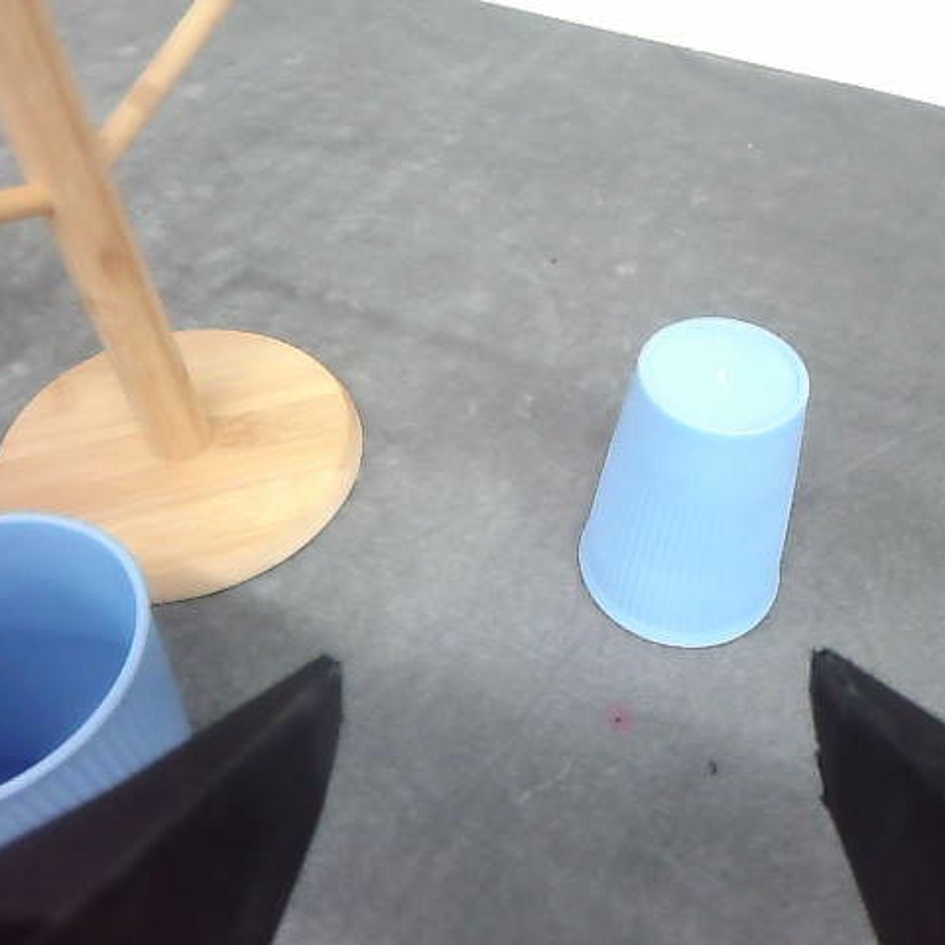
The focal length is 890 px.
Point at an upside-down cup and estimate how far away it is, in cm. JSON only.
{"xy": [697, 495], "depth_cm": 29.4}
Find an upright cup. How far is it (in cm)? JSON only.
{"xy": [28, 672], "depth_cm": 27.2}
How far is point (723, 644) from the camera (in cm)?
35.0
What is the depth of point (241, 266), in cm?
48.3
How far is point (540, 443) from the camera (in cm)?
41.3
